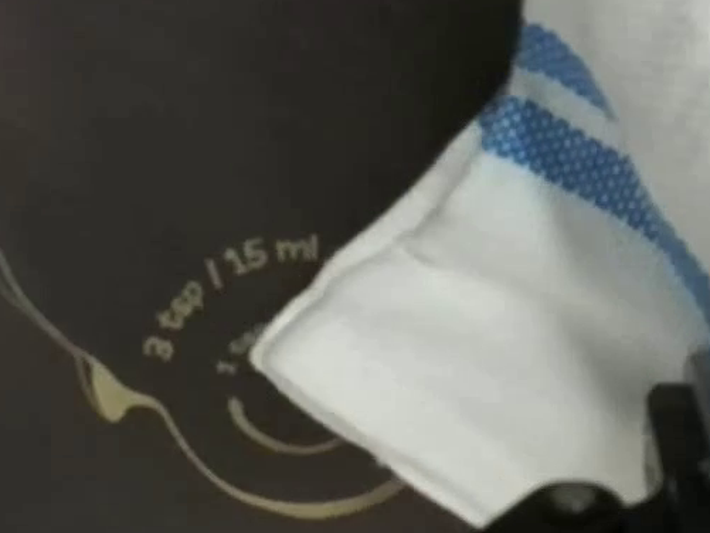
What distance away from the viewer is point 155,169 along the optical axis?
0.199 m

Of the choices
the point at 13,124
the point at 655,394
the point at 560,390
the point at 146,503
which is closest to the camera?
the point at 655,394

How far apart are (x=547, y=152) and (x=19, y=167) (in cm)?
9.4

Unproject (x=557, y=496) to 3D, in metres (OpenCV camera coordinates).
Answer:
(0.023, 0.027, 0.117)

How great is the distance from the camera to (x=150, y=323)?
0.209 metres

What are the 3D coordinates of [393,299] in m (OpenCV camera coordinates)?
(0.007, 0.006, 0.191)

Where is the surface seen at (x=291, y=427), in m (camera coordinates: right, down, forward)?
(-0.012, 0.032, 0.211)

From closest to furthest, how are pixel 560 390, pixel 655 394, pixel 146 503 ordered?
pixel 655 394 < pixel 560 390 < pixel 146 503

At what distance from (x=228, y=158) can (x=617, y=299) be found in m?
0.075

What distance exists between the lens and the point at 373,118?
0.189 metres

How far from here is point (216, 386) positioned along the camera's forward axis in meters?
0.212

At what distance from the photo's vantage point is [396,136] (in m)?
0.190

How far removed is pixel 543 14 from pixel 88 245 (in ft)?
0.314

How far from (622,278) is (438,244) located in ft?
0.115

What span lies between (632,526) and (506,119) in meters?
0.078

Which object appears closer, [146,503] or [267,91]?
[267,91]

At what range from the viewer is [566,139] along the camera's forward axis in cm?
16.6

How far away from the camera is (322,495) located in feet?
0.706

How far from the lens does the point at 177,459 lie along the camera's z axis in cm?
21.7

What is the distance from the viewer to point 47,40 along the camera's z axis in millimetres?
192

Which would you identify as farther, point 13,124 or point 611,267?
point 13,124

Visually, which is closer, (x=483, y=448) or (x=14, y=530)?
(x=483, y=448)

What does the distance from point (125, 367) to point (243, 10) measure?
73 millimetres
